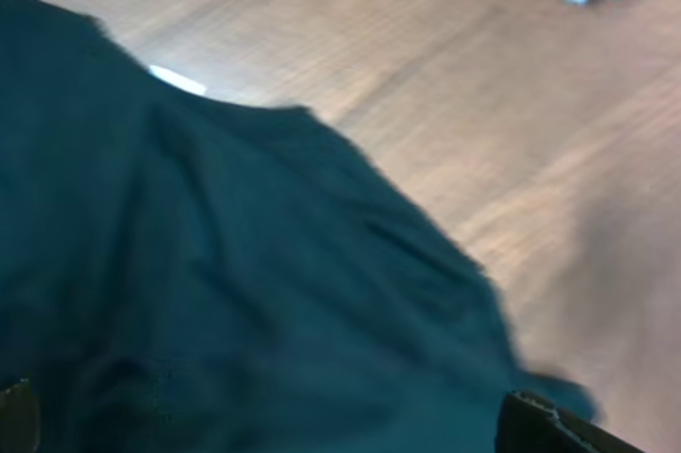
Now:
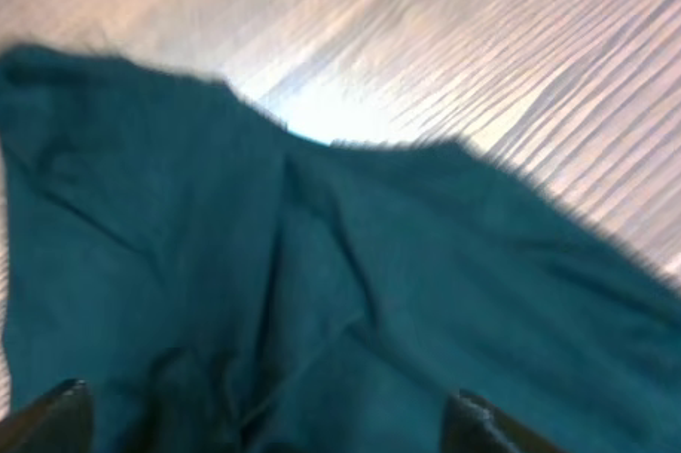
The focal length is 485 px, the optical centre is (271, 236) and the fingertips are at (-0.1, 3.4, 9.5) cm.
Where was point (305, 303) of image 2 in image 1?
[156, 238]
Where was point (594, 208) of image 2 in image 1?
[406, 182]
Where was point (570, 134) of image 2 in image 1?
[398, 120]
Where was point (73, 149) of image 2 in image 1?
out of view
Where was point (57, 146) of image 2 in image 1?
out of view
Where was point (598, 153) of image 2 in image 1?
[416, 139]
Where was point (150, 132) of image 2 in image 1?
[16, 57]
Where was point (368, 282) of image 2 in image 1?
[216, 224]
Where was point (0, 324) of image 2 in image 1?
out of view
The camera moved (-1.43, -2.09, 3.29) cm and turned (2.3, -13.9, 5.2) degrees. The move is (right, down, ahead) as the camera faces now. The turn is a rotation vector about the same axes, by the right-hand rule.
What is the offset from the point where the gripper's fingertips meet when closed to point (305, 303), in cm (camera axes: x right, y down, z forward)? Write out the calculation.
In image 1: (156, 238)
Lens distortion: small
With the camera's turn undone = (156, 238) rotated by (-2.3, 13.9, -5.2) degrees = (277, 262)
Disparity in y = 262 - 303 = -41 px
Pixels from centre = 262 - 236 = 26 px
Depth = (focal length × move down - pixels from centre × move ahead) / disparity = (485 × (-2.09) - 26 × 3.29) / (-41) = (-1013.65 - 85.54) / (-41) = -1099.19 / (-41) = 26.8 cm
Right of the camera = (x - centre x) × depth / focal length = (305 - 271) × 26.8 / 485 = 1.9 cm
Down from the camera = (y - centre y) × depth / focal length = (303 - 236) × 26.8 / 485 = 3.7 cm
From the fingertips = (right, down, depth) - fingertips = (1.9, 3.7, 26.8) - (-0.1, 3.4, 9.5) = (2.0, 0.3, 17.3) cm
Would closing now pinch that exact spot? no
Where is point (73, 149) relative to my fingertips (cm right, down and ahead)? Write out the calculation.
In image 1: out of view, so can't triangulate
Depth ≈ 26.5 cm
Right of the camera = (x - centre x) × depth / focal length = (73 - 271) × 26.5 / 485 = -10.8 cm
Down from the camera = (y - centre y) × depth / focal length = (149 - 236) × 26.5 / 485 = -4.8 cm
From the fingertips = (right, down, depth) - fingertips = (-10.8, -4.8, 26.5) - (-0.1, 3.4, 9.5) = (-10.7, -8.2, 17.0) cm
Would closing now pinch that exact spot? no
